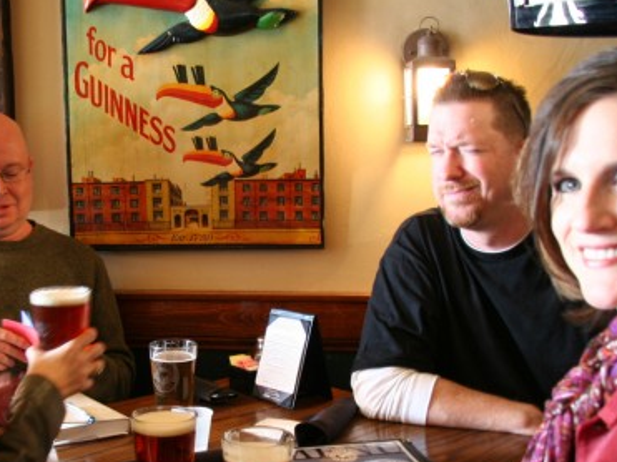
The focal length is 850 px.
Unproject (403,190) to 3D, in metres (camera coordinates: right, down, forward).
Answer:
(0.28, -0.12, 2.62)

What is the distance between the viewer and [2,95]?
2.62m

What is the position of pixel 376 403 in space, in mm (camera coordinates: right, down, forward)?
(146, 372, 1834)

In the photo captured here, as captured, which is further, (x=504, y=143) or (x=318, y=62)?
(x=318, y=62)

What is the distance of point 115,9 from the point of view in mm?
2590

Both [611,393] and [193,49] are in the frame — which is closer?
[611,393]

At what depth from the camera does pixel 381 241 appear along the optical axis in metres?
2.63

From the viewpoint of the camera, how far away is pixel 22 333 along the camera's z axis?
6.33 ft

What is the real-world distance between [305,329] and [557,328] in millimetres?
556

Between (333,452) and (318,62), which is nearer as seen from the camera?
(333,452)

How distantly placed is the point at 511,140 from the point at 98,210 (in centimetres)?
130

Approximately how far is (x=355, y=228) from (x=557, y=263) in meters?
1.38

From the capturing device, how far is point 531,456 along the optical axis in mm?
1175

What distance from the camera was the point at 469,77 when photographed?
1.99 metres

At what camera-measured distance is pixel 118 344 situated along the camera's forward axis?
2458 millimetres

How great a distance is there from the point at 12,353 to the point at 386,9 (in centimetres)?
147

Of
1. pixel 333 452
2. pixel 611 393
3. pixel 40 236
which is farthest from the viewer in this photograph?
pixel 40 236

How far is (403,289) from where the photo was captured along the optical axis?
2022mm

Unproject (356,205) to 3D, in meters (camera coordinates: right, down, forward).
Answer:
(0.14, -0.08, 2.63)

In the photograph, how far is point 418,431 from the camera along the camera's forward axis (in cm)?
175

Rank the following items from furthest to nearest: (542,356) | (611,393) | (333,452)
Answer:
1. (542,356)
2. (333,452)
3. (611,393)

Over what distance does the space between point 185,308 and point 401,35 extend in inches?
41.4

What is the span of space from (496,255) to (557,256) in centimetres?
74
